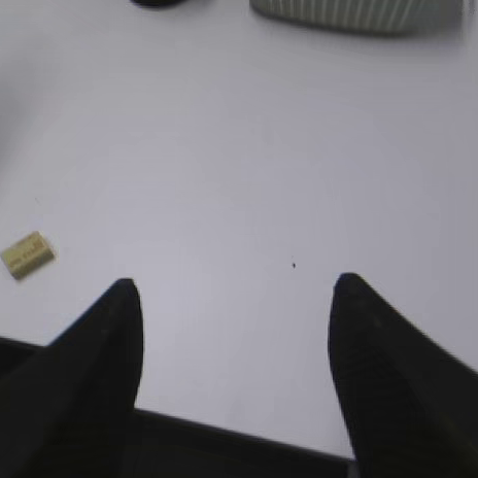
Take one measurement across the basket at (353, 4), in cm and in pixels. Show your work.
Physical size ≈ 15.6 cm
Edge pixels: (255, 8), (431, 8)
Apparent size = 431 - 255 = 176 px
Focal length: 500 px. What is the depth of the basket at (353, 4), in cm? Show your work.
Depth = focal length × physical size / apparent size = 500 × 15.6 / 176 = 44.3 cm
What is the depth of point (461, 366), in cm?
8.3
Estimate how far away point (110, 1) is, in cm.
50.5
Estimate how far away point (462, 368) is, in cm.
8.2
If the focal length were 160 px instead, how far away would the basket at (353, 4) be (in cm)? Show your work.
Depth = focal length × physical size / apparent size = 160 × 15.6 / 176 = 14.2 cm
